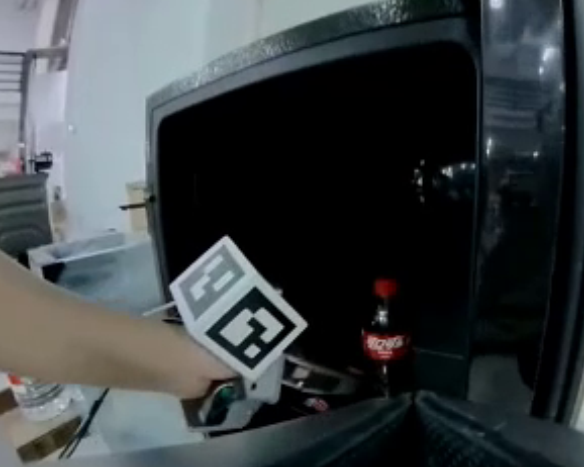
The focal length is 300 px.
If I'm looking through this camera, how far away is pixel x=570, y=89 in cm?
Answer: 5.4
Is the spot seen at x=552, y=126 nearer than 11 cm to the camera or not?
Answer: yes
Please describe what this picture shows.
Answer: A person's arm reaches in from the left towards a device bearing black-and-white square markers, beside a red-capped bottle of dark drink in front of a large, dark, box-like object.
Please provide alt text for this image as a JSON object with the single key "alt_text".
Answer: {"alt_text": "An arm extends towards a device with black-and-white square markers, near a red-capped bottle of dark drink and a large black box-like object."}
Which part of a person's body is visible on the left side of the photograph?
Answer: An arm
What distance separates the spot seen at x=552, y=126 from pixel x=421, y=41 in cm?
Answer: 9.0
